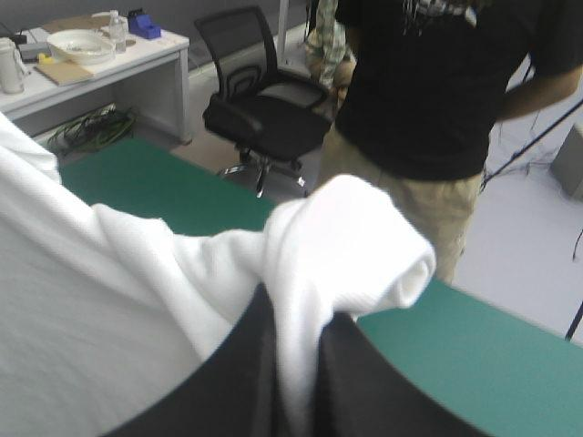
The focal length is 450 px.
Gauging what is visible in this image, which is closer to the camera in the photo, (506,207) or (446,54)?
(446,54)

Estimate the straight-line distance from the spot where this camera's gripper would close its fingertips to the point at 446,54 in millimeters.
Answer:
771

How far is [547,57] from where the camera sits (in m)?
0.763

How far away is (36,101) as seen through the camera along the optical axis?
3.993 feet

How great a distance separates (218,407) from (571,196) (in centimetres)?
258.3

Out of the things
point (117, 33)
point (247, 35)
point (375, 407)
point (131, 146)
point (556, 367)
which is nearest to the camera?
point (375, 407)

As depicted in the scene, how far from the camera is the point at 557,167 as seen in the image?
2.368 meters

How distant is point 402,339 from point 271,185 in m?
1.355

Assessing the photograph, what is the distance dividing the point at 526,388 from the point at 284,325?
68.7 centimetres

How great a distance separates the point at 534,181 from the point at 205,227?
6.786ft

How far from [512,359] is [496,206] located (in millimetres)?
1621

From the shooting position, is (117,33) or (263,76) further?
(263,76)

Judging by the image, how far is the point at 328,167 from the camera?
1.080 m

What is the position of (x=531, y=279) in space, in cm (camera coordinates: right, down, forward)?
(94.4, 32.4, 178.0)

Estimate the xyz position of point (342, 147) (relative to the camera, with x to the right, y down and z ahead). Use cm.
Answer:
(11.6, -11.2, 101.5)

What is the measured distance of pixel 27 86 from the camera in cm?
123.5

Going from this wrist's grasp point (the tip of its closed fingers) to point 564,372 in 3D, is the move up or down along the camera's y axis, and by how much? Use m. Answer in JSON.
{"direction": "down", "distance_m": 0.226}

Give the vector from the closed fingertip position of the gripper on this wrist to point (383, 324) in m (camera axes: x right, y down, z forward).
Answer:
(0.144, 0.167, 0.583)

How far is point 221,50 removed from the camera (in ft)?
5.644

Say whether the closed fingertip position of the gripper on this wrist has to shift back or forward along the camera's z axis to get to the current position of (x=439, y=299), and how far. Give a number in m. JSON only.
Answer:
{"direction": "forward", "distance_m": 0.632}

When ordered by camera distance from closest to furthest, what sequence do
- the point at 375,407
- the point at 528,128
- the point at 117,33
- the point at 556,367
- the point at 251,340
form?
the point at 375,407
the point at 251,340
the point at 556,367
the point at 117,33
the point at 528,128

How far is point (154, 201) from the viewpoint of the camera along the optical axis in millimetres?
878

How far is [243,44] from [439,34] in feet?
3.846

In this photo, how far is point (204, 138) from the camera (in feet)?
7.354

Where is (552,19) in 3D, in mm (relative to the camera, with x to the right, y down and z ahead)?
(419, -285, 726)

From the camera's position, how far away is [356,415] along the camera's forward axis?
0.064 m
